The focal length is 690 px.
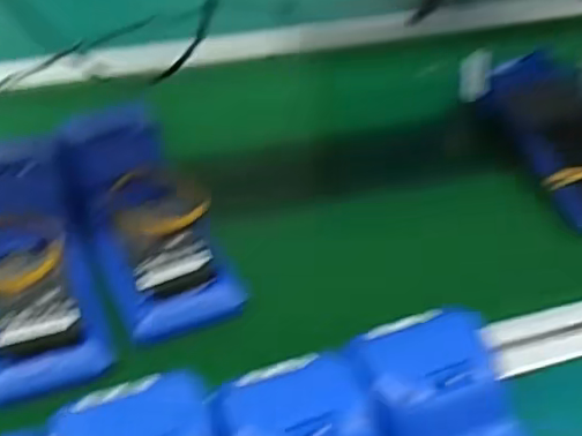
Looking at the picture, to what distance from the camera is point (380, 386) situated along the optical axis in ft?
1.24

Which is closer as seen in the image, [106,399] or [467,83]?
[106,399]

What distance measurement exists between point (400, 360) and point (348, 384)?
33mm

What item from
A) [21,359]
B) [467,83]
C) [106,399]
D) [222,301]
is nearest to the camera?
[106,399]

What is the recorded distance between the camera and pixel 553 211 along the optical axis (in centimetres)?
60.3

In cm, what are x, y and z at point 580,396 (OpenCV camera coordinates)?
(18.7, 11.6, 45.8)

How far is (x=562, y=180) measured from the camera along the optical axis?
0.59 meters

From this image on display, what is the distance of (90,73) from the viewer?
67.8 centimetres

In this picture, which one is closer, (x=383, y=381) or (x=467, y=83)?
(x=383, y=381)

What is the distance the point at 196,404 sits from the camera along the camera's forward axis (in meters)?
0.36

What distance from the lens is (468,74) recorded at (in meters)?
0.68

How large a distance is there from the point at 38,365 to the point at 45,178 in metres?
0.16

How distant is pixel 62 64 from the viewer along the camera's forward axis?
2.239 feet

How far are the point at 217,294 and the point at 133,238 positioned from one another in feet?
0.26

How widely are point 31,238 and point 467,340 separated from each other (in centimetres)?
31.4

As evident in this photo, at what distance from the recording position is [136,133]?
58.0cm

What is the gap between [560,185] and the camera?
589mm

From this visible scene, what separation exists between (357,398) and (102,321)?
7.01 inches

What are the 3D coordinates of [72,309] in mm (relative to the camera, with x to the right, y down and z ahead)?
(-143, 60, 450)

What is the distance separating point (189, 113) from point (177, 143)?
0.04m

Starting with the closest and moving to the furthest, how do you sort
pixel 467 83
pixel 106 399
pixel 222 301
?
pixel 106 399 < pixel 222 301 < pixel 467 83

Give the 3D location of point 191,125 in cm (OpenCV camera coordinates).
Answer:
(-11.6, -10.8, 80.2)

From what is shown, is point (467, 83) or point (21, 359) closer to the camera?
point (21, 359)
